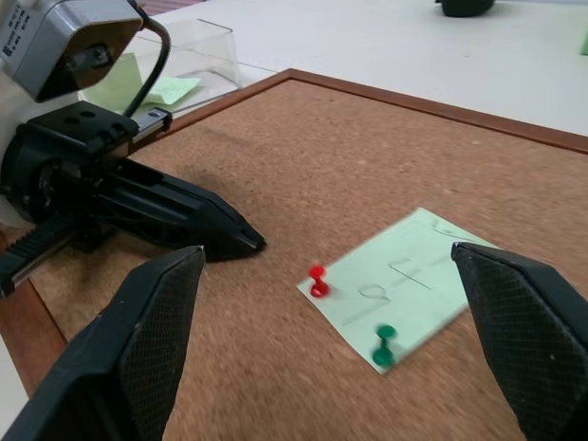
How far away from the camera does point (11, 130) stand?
15.1 cm

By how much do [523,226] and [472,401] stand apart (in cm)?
9.4

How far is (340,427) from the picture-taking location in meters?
0.114

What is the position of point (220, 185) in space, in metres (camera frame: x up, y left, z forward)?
(0.021, 0.044, 0.225)

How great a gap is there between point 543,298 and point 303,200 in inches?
5.73

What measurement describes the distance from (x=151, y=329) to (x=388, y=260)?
0.389 feet

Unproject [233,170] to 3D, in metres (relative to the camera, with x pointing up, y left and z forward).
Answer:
(0.032, 0.038, 0.236)

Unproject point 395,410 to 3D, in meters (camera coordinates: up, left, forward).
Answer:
(-0.060, -0.032, 0.116)

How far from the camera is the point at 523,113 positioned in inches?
11.10

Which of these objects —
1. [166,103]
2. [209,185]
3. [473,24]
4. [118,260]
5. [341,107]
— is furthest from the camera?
[473,24]

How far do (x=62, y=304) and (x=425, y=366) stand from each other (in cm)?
15.3

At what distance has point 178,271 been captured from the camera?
0.083 meters

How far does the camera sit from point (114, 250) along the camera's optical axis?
188 millimetres

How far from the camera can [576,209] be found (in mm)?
179

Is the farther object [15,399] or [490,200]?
[490,200]

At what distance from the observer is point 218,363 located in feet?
0.442

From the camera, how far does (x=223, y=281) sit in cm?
16.5

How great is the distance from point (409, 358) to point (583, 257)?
92 mm

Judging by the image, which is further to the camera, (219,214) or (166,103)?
(166,103)

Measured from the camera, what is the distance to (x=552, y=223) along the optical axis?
0.569ft

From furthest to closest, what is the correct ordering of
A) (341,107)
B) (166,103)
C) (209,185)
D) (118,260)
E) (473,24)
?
(473,24) → (166,103) → (341,107) → (209,185) → (118,260)

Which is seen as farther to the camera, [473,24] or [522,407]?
[473,24]

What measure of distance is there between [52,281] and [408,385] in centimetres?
16.4
